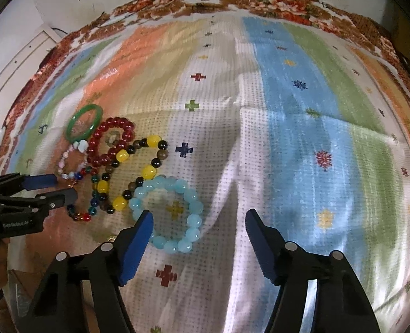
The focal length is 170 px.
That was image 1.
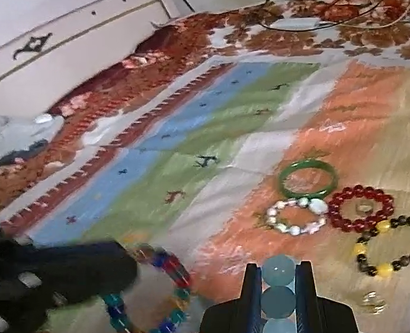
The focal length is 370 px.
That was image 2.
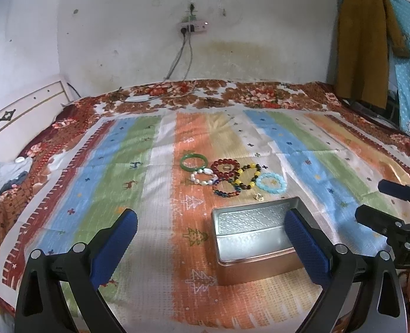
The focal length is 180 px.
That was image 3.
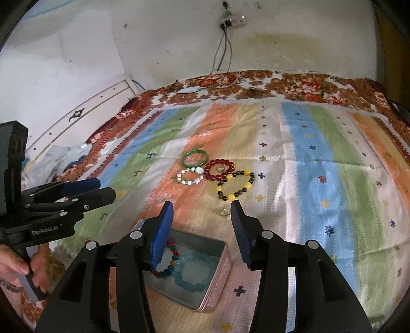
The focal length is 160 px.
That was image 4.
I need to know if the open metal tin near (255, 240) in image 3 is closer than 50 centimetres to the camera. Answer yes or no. yes
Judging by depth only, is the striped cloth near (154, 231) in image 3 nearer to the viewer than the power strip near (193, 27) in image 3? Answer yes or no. yes
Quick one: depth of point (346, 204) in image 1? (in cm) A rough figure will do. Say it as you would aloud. twelve centimetres
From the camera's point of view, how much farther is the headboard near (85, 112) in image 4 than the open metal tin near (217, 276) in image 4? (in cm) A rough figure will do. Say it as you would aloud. sixty-six centimetres
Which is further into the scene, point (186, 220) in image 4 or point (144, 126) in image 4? point (144, 126) in image 4
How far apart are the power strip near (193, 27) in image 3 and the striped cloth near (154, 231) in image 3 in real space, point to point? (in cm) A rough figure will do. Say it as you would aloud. one hundred nine centimetres
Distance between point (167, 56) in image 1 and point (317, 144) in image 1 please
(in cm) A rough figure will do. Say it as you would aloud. twenty-eight centimetres
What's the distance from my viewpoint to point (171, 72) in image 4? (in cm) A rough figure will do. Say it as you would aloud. one hundred four centimetres
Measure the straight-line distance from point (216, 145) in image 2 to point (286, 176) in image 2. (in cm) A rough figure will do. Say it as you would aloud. fourteen centimetres
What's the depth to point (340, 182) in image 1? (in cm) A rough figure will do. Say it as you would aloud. thirteen centimetres
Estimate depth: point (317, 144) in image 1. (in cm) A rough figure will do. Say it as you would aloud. fifteen centimetres
